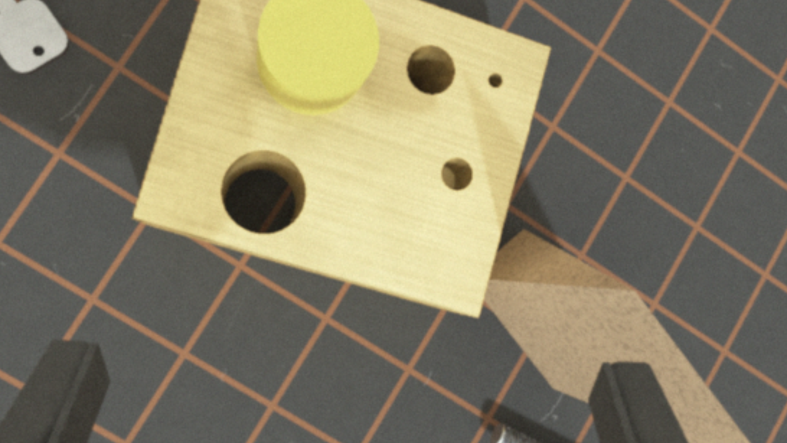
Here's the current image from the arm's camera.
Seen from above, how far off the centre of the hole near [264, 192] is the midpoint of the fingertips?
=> 4.6 cm
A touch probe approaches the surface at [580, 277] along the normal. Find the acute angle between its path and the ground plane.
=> 0°
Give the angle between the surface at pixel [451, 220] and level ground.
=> 0°
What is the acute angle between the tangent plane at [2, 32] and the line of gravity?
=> 90°
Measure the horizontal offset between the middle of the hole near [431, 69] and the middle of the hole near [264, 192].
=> 6.7 cm
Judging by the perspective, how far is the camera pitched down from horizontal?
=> 77°
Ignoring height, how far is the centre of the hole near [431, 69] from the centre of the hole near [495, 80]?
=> 2.2 cm
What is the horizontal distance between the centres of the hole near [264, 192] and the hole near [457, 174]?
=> 6.3 cm
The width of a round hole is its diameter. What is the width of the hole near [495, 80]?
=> 0.5 cm
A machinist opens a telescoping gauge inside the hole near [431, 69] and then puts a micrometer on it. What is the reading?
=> 1.6 cm
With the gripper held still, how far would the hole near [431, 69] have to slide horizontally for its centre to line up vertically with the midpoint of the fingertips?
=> 9.3 cm
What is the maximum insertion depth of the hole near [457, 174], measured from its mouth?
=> 2.0 cm
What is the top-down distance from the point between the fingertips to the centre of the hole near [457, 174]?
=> 6.9 cm
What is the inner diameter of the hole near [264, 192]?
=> 2.6 cm
